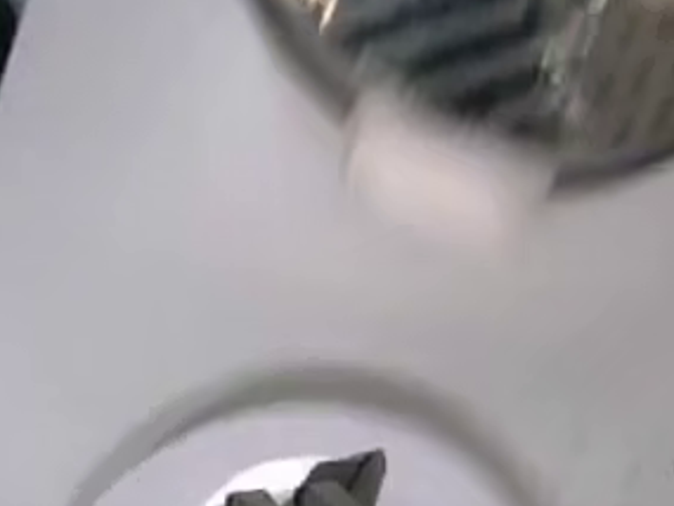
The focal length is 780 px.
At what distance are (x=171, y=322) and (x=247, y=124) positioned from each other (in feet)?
0.429

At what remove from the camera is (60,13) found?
525 millimetres

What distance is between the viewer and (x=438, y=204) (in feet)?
1.624

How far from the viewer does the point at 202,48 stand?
1.695ft

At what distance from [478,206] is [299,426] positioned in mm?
175

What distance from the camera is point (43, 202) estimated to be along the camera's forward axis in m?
0.509

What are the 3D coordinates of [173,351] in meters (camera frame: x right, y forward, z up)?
(-0.095, 0.494, -0.060)

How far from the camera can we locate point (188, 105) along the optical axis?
0.513 metres

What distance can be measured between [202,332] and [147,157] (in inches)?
4.43

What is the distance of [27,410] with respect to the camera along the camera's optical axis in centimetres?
49.3

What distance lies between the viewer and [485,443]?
0.485 meters

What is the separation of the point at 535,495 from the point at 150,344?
0.845 feet

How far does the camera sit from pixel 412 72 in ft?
1.206

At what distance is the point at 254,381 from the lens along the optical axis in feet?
1.609

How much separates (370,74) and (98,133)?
218mm

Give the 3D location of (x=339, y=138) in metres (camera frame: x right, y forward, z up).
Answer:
(0.004, 0.505, 0.072)

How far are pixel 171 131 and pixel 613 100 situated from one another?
0.903 feet

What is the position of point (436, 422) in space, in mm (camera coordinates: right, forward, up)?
(63, 487, -107)
